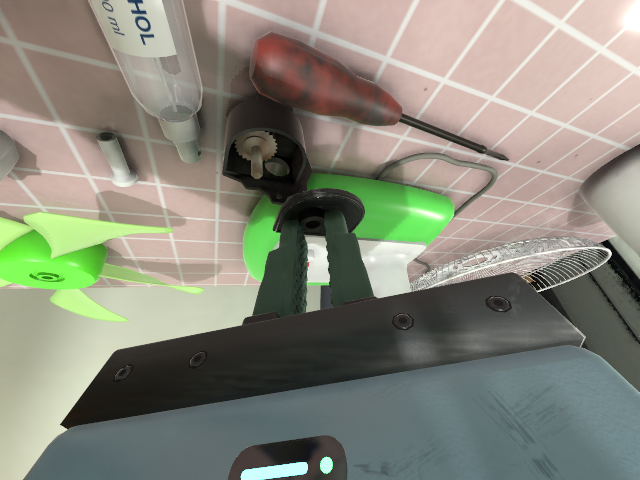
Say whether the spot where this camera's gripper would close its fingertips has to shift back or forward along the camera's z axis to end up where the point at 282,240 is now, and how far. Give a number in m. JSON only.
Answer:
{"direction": "back", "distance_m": 0.022}

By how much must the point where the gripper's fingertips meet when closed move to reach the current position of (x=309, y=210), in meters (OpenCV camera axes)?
(-0.003, -0.010, -0.012)

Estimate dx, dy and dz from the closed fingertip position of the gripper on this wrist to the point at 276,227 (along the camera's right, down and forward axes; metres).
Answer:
(-0.024, -0.001, 0.001)

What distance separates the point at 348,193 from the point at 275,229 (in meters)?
0.05

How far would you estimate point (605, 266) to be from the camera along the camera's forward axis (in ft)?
4.08

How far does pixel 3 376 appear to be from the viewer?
0.63m

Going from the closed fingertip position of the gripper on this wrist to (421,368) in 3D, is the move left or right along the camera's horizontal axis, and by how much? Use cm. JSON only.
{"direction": "right", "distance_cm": 2.2}

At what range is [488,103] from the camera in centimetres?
19.7

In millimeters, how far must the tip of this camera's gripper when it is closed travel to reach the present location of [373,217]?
110

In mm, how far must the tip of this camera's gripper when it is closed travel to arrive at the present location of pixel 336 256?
49

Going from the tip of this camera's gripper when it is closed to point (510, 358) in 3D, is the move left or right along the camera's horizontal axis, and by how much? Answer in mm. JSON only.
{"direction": "right", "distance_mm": 37}

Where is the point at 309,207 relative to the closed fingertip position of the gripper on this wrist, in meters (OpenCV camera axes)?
(-0.003, -0.012, -0.011)

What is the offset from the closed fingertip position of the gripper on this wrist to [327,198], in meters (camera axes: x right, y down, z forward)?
(0.007, -0.016, -0.016)

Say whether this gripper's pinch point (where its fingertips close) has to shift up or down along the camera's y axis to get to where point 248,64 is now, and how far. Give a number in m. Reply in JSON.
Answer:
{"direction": "up", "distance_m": 0.098}

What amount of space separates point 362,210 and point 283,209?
0.05 m

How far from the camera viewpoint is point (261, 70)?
5.07 inches

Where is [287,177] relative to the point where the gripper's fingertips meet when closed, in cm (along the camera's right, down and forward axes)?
(-2.2, -4.1, 3.9)

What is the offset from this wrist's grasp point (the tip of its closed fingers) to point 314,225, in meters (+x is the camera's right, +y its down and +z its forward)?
(-0.001, -0.002, -0.002)

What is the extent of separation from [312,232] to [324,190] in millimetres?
39

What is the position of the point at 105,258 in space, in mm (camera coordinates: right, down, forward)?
(-248, 21, 293)
